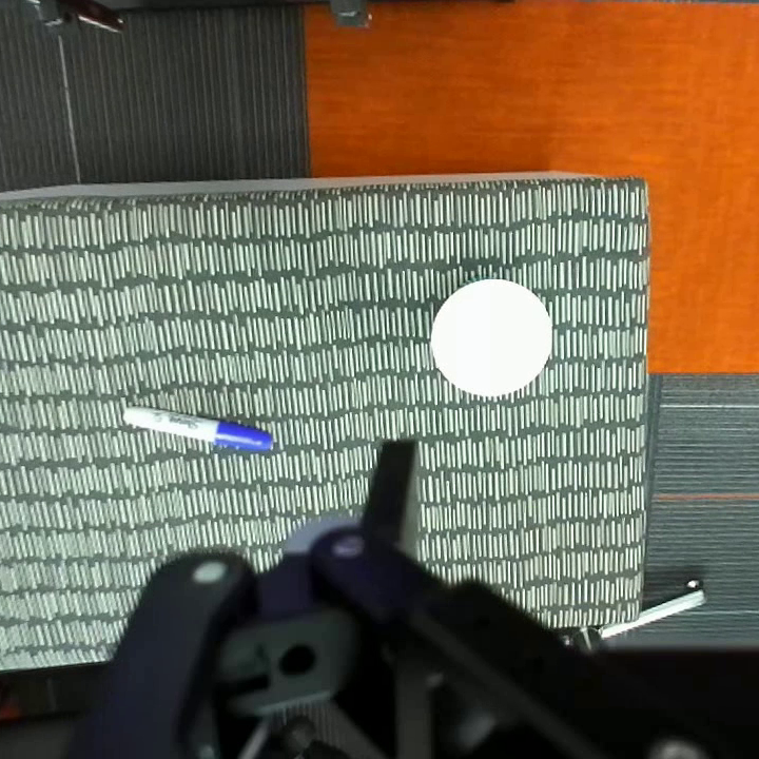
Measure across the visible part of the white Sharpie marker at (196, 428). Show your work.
Real size ~ 13.7 cm
Edge pixels: (123, 416), (271, 442)
Size in the image = sqrt((271 - 123)**2 + (442 - 416)**2) = 150 px
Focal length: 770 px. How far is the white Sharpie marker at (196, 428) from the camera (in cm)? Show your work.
Depth = focal length * real size / size in the image = 770 * 13.7 / 150 = 70.3 cm
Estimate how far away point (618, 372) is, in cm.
77.9
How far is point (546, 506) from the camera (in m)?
0.816
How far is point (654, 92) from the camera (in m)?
1.312
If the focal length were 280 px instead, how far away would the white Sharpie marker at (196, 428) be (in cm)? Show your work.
Depth = focal length * real size / size in the image = 280 * 13.7 / 150 = 25.6 cm
